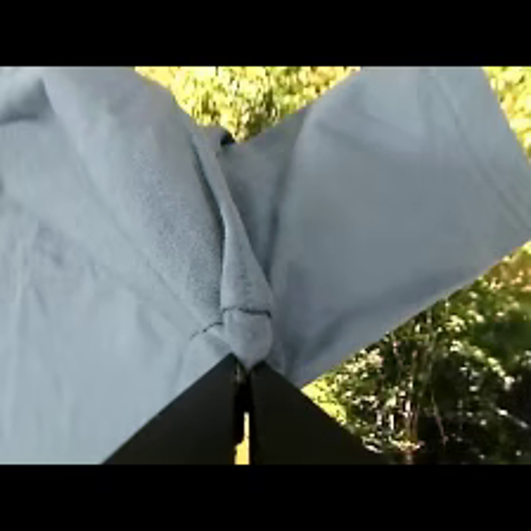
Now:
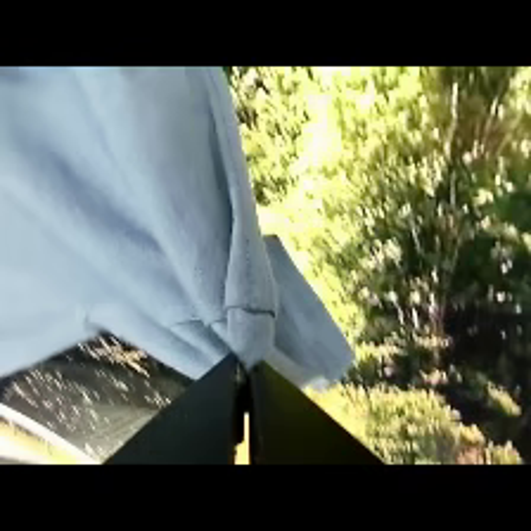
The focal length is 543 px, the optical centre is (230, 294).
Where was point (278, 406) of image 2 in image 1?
on the gripper
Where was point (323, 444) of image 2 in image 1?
on the gripper
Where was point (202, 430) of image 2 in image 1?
on the gripper
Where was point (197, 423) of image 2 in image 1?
on the gripper
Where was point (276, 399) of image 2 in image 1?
on the gripper
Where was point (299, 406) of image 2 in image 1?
on the gripper
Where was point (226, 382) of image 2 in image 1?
on the gripper
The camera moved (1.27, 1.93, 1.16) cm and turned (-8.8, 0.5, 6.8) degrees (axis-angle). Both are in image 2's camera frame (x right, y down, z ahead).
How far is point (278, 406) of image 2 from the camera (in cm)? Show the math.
Match in image 1: it moves with the camera, so can't triangulate
Estimated depth ≈ 12.5 cm
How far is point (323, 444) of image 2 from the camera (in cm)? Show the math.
Match in image 1: it moves with the camera, so can't triangulate
Estimated depth ≈ 10.7 cm
